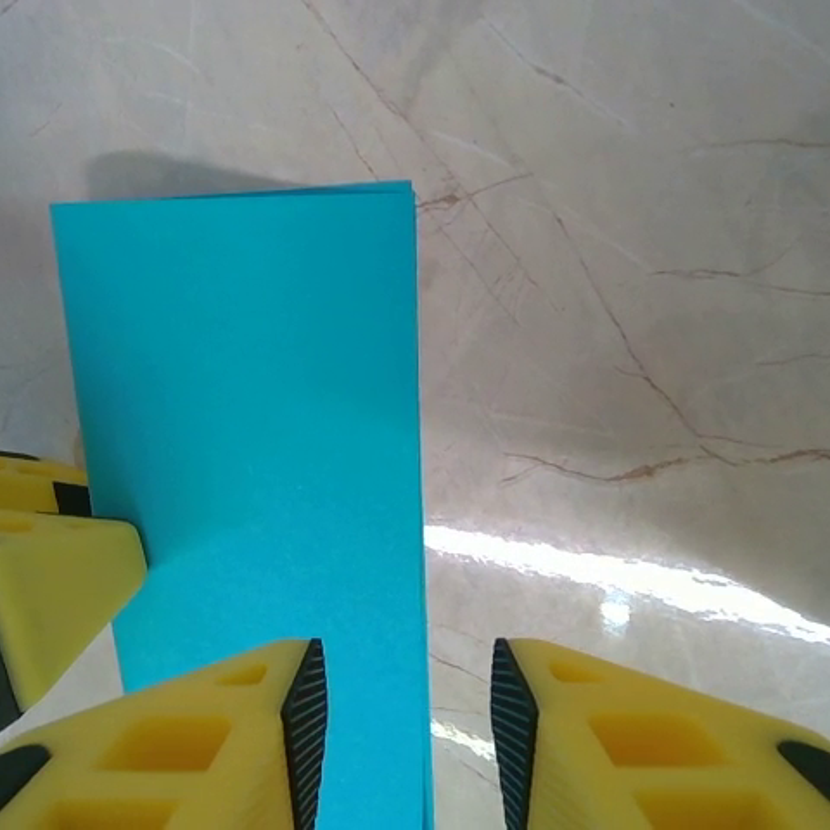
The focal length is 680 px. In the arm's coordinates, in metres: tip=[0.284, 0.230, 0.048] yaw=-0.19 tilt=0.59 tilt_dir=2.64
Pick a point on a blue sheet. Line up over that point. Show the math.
Blue sheet: at (241, 327)
Where the gripper would land: (520, 557)
Gap right in the image ≈ -0.060 m
Gap up in the image ≈ 0.038 m
Image right, in the arm's axes = (cos(yaw), sin(yaw)) = (cos(-0.19), sin(-0.19)) = (0.982, -0.189)
Image up, in the arm's axes = (-sin(yaw), cos(yaw)) = (0.189, 0.982)
Move = gap right · image right + gap up · image up = -0.060 · (0.982, -0.189) + 0.038 · (0.189, 0.982) = (-0.052, 0.049) m
Goal = tip + move = (0.284, 0.230) + (-0.052, 0.049) = (0.232, 0.279) m
Length of the move = √((-0.052)² + 0.049²) = 0.071 m
Lined up before moving (within 0.02 m)? 0.071 ≥ 0.02, so no
